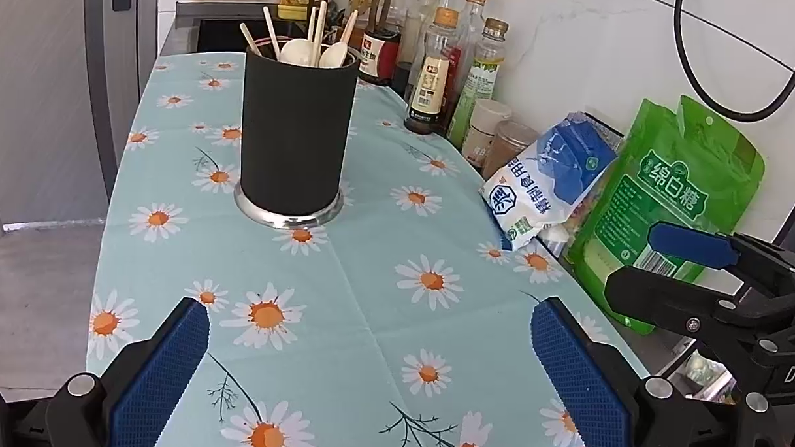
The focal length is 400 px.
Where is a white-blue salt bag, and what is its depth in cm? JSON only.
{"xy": [550, 178], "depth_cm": 44.1}
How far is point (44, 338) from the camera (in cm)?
96.3
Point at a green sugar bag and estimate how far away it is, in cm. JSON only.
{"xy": [672, 197], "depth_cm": 31.5}
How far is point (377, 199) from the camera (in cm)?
46.5
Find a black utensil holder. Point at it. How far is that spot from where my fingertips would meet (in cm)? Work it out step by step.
Where the fingertips would meet: at (372, 296), depth ≈ 13.1 cm
Black utensil holder: at (298, 132), depth ≈ 34.7 cm
Ahead = object depth - fingertip depth = 34.7 - 13.1 = 21.6 cm
Right of the fingertips ≈ -6.6 cm
Down from the fingertips ≈ -8.6 cm
Distance = sqrt(ahead^2 + right^2 + down^2) = sqrt(21.6^2 + (-6.6)^2 + (-8.6)^2) = 24.2 cm
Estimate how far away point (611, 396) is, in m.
0.066
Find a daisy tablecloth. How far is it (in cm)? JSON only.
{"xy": [371, 316], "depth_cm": 32.3}
